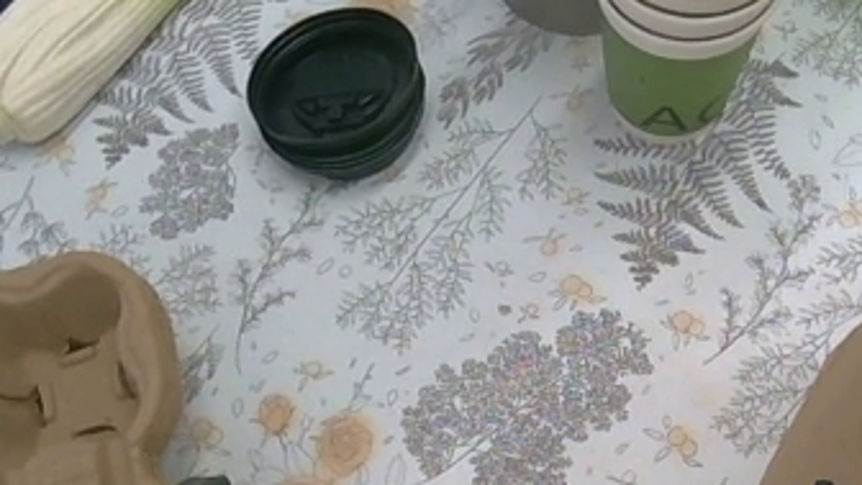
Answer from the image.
The real width of the black lid at <334, 91> is roughly 3.6 inches.
The camera is separated from the leek at <73, 29> by 21.3 inches.
The distance from the leek at <73, 29> to the black lid at <334, 91> is 5.8 inches.
